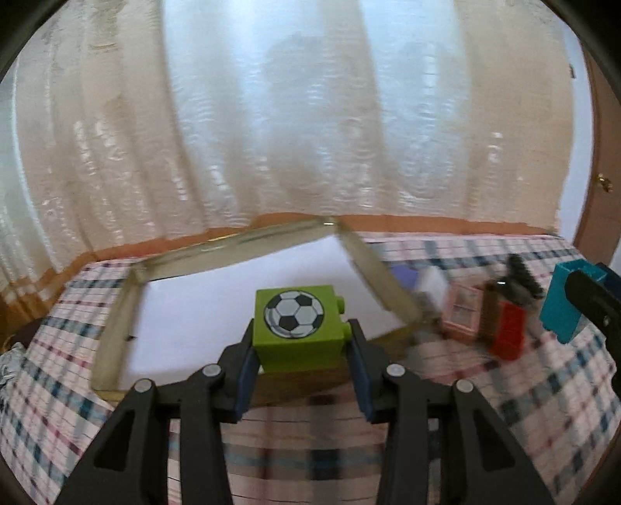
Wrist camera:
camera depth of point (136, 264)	26.0 cm
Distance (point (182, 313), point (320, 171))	25.4 cm
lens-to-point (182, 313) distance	24.6 cm
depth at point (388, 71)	21.3 cm
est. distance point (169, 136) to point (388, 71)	30.1 cm
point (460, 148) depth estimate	25.7 cm
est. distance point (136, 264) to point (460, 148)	48.0 cm
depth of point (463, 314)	20.0 cm
